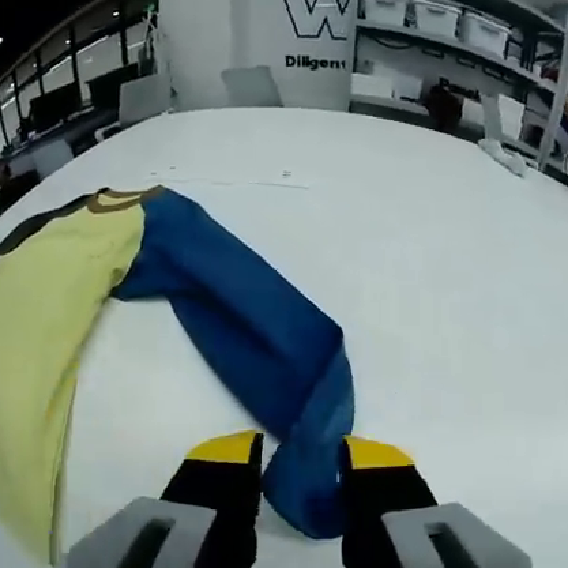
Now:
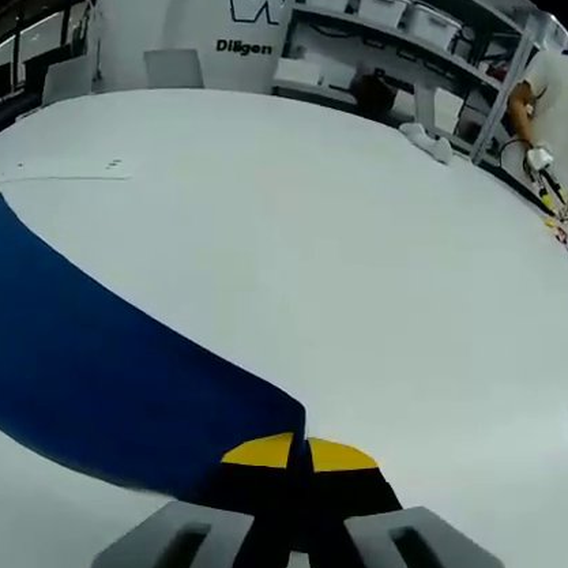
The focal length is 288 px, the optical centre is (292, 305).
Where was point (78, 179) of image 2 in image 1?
[264, 186]
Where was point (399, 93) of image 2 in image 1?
[465, 101]
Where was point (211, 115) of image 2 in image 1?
[337, 138]
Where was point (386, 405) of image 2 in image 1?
[519, 332]
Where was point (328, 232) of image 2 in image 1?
[467, 237]
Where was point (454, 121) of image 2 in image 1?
[518, 127]
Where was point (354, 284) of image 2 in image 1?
[490, 269]
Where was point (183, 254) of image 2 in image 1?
[393, 246]
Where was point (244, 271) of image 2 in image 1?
[433, 259]
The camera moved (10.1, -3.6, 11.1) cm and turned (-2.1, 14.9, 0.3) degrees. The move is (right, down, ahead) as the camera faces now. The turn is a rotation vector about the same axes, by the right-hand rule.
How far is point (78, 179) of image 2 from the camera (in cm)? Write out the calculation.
Match in image 1: (264, 186)
Lens distortion: too large to triangulate
Depth: about 22.2 cm
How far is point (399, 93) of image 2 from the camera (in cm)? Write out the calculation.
Match in image 1: (465, 101)
Lens distortion: too large to triangulate
Depth: about 143.6 cm
